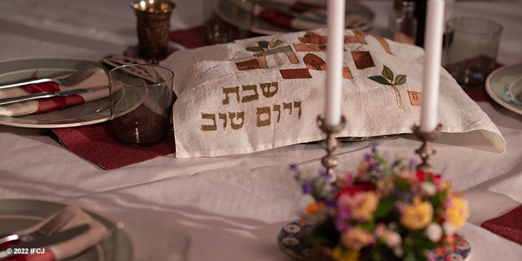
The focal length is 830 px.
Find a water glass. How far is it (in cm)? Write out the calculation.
Location: (140, 104)
Opposite edges: (140, 145), (141, 64)
Size in the image = √((141 - 140)² + (145 - 64)²) = 81 px
True size ≈ 9.5 cm
Depth = focal length × true size / size in the image = 830 × 9.5 / 81 = 97.3 cm
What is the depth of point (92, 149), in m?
0.957
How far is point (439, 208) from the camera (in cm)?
69.5
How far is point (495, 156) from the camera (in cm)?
97.7
